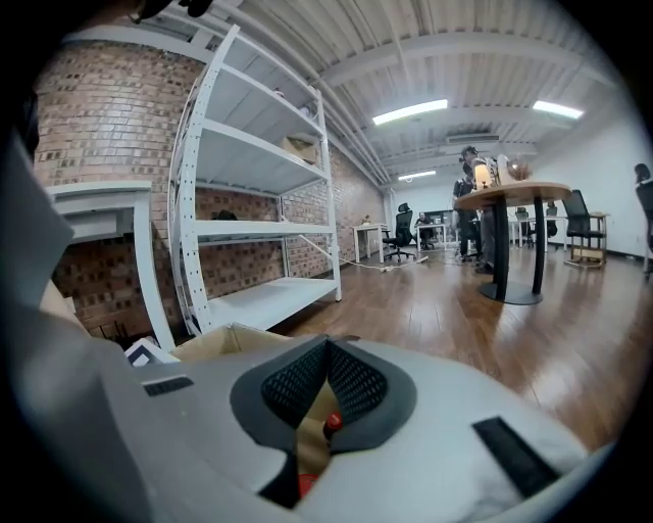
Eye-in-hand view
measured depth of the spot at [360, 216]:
11.6 ft
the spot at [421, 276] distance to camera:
5.4 ft
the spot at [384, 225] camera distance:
9.9 ft
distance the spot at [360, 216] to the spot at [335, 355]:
12.1 ft
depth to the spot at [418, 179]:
15.6 ft
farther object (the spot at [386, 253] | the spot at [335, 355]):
the spot at [386, 253]
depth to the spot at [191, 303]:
2.6 ft
